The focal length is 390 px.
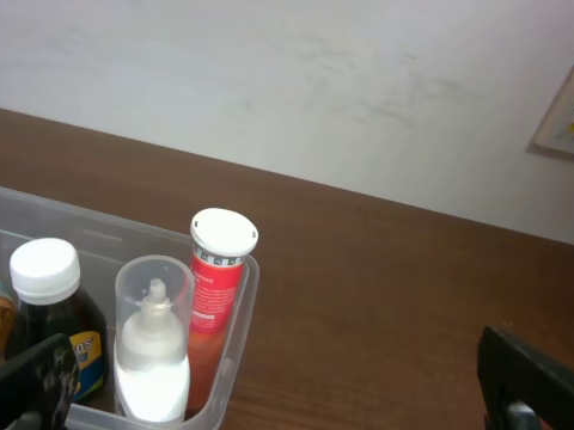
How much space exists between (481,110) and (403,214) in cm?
18.3

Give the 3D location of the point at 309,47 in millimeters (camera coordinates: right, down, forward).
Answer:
(30, -235, 544)

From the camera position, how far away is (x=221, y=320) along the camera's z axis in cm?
21.4

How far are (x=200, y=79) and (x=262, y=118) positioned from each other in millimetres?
110

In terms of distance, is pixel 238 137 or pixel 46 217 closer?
pixel 46 217

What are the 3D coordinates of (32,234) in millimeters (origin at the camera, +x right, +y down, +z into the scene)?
(-176, 14, 256)

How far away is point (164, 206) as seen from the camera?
0.47 m

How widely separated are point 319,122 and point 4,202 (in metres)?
0.44

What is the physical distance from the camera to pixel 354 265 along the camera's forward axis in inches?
17.90

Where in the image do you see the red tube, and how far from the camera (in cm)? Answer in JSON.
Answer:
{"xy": [217, 293], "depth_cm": 20.2}

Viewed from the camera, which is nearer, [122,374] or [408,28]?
[122,374]

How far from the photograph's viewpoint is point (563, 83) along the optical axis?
21.38 inches

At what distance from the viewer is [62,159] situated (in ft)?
1.67

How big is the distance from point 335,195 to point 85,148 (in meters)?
0.38

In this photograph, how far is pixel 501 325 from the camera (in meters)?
0.42

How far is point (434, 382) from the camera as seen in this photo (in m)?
0.33

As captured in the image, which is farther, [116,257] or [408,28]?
[408,28]

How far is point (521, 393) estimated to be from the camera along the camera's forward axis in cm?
7.5
